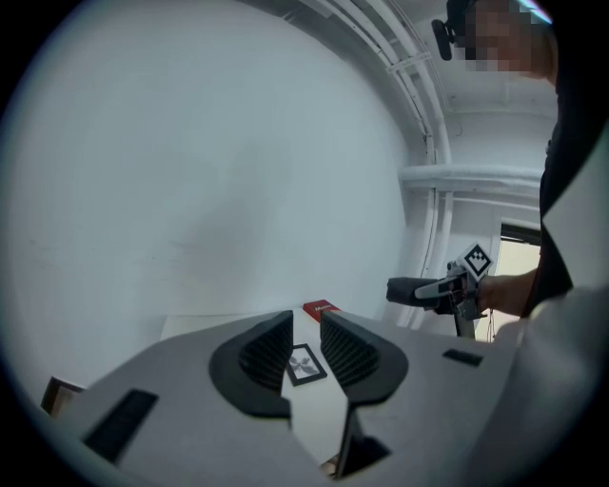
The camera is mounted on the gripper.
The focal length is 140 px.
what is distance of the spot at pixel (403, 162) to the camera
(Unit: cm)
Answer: 134.1 cm.
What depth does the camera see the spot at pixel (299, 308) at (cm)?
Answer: 75.9 cm.
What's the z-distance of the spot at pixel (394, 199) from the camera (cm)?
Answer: 127.3 cm.
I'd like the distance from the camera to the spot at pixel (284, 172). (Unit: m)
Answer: 0.597 m.
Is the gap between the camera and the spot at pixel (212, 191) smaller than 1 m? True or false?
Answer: True.
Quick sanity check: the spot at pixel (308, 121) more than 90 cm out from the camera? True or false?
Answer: False.
